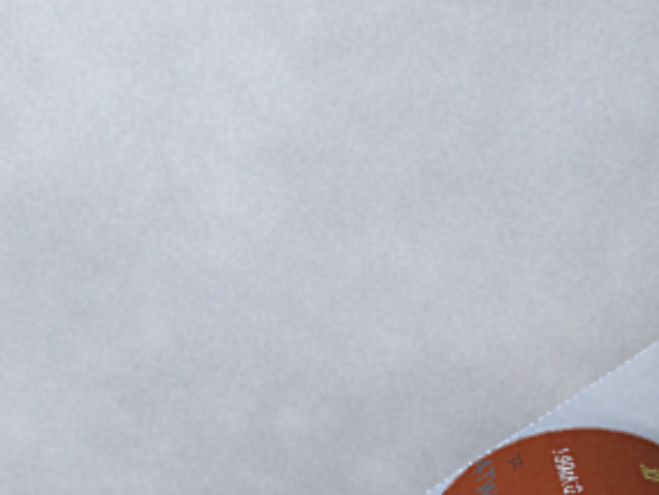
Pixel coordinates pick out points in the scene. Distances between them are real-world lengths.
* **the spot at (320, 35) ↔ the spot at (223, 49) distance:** 1.9cm
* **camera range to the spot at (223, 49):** 17.8cm
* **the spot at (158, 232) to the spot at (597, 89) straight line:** 9.5cm
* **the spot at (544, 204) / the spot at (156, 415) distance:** 10.3cm
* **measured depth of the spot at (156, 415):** 21.5cm
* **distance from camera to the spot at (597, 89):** 17.9cm
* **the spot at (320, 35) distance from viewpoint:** 17.6cm
